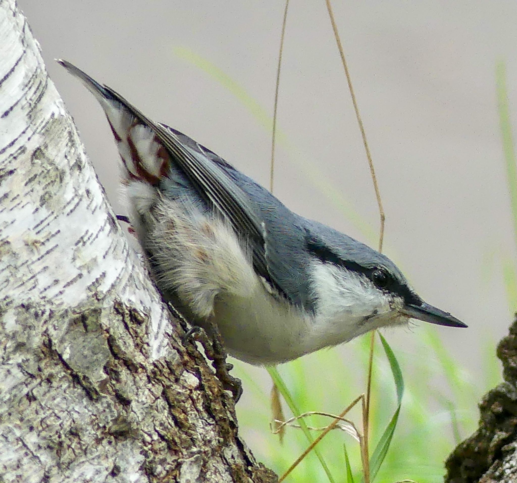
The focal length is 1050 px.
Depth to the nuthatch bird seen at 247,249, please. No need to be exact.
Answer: 29 centimeters or so.
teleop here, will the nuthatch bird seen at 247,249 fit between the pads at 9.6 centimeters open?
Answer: Yep.
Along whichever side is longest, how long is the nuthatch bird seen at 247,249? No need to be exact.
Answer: 13 centimeters, roughly.
